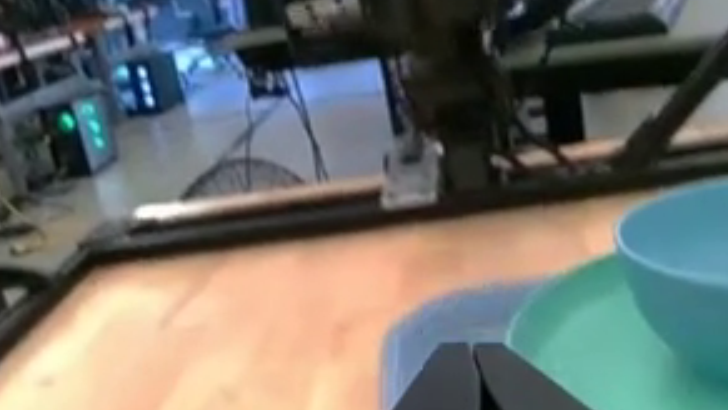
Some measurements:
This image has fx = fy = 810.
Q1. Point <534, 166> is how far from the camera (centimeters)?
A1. 73.9 centimeters.

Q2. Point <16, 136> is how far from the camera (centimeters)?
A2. 430.2 centimeters.

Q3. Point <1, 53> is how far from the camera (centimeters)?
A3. 408.3 centimeters.

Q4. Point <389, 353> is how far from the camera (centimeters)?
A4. 47.0 centimeters.

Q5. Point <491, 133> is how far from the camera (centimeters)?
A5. 71.0 centimeters.

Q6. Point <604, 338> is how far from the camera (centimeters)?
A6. 45.0 centimeters.

